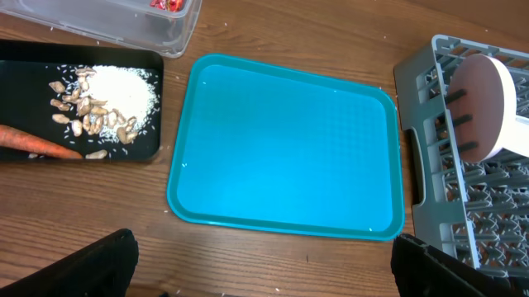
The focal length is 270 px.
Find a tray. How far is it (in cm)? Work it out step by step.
Location: (285, 168)
Opposite edges: (178, 135), (399, 161)
Apparent size = √((399 − 178)² + (161 − 135)²) = 223 px
Physical size ≈ 41.3 cm
Depth = focal length × physical size / apparent size = 270 × 41.3 / 223 = 50.0 cm
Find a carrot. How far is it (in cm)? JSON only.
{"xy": [15, 139], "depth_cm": 36.7}
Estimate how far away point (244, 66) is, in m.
0.509
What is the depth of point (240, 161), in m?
0.458
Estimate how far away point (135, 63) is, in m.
0.453
